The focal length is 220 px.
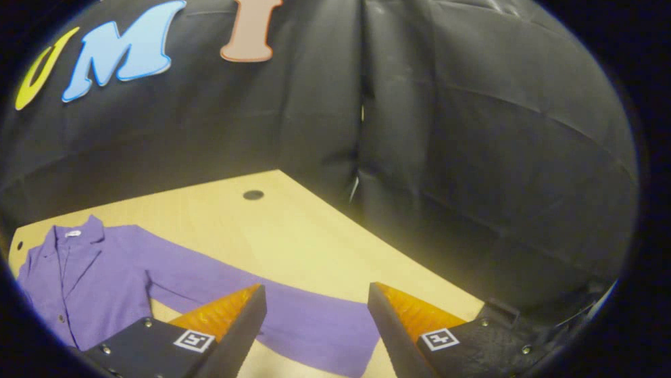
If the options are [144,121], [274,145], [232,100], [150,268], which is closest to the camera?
[150,268]

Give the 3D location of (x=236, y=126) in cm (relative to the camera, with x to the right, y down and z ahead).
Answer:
(-27.0, -20.1, 53.5)

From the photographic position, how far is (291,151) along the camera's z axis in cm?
66.0

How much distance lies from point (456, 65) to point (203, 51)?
0.638 meters

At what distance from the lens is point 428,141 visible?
537 mm

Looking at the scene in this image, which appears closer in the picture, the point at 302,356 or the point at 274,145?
the point at 302,356

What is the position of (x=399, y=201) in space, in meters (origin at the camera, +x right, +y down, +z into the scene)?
(0.195, 0.043, 0.643)

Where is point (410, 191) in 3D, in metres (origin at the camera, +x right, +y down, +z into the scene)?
(0.220, 0.008, 0.610)

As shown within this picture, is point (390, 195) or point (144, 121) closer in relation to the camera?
point (144, 121)

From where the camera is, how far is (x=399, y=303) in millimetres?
106

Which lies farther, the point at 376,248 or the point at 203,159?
the point at 203,159

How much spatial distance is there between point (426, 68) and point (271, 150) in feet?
1.744

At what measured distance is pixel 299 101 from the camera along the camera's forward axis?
592 millimetres

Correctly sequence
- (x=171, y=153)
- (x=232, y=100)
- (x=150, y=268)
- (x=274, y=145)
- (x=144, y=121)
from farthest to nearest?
(x=274, y=145)
(x=232, y=100)
(x=171, y=153)
(x=144, y=121)
(x=150, y=268)

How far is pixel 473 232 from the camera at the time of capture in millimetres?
499

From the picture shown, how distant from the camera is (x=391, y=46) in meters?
0.490

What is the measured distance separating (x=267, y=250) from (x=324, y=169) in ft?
1.396

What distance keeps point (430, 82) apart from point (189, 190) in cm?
71.9

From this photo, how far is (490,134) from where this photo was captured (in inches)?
16.31

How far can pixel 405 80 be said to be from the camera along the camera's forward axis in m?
0.513

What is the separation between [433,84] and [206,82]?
584 millimetres

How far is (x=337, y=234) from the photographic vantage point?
386mm

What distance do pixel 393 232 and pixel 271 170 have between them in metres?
0.456
